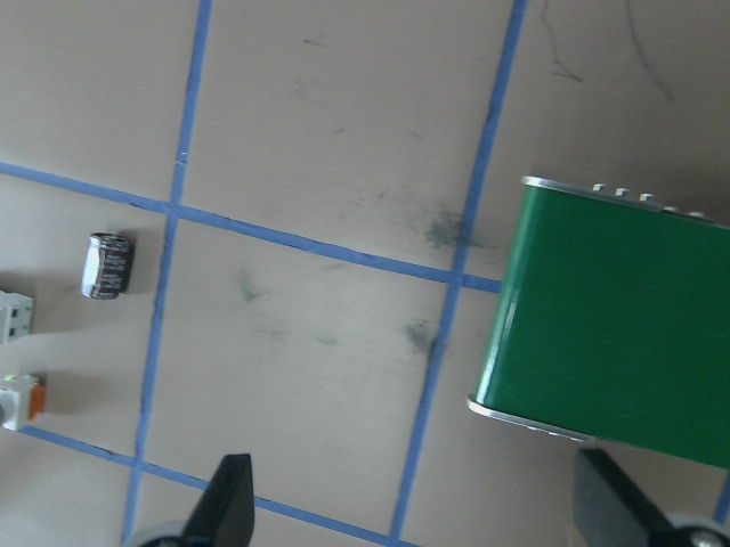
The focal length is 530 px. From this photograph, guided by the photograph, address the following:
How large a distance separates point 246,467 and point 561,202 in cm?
26.4

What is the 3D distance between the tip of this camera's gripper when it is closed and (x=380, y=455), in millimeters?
304

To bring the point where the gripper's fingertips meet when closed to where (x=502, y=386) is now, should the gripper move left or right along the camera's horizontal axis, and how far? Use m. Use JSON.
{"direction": "right", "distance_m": 0.076}

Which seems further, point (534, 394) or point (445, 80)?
point (445, 80)

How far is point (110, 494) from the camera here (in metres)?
0.495

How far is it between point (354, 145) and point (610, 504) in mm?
341

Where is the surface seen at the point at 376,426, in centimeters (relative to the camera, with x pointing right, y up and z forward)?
(0.6, -13.0, 44.5)

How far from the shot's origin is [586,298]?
338mm

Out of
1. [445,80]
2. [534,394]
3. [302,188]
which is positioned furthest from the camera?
[302,188]

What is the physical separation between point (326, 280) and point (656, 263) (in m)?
0.240

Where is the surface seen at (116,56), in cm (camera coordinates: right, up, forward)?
(-21.1, 18.1, 44.0)

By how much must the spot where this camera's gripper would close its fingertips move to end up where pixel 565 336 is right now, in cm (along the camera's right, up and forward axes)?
(11.5, 1.7, 18.2)

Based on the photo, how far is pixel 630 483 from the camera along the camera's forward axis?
124mm

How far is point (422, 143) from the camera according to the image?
1.346ft

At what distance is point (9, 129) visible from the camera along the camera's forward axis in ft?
1.519

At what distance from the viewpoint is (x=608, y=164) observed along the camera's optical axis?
391 millimetres

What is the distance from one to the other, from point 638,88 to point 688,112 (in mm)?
39

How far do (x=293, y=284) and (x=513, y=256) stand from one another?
18.6cm

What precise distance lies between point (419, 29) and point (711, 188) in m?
0.245

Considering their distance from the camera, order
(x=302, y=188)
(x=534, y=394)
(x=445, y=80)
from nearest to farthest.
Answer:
(x=534, y=394)
(x=445, y=80)
(x=302, y=188)

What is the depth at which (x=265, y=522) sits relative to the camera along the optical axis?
0.474 metres

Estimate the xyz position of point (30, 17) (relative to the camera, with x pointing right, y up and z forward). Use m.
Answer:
(-0.290, 0.218, 0.447)

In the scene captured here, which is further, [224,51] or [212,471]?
[212,471]

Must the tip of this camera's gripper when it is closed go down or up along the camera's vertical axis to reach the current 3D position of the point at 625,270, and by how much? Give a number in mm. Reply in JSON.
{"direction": "up", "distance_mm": 60}

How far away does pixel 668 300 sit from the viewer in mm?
331

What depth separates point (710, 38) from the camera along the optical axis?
37.1 centimetres
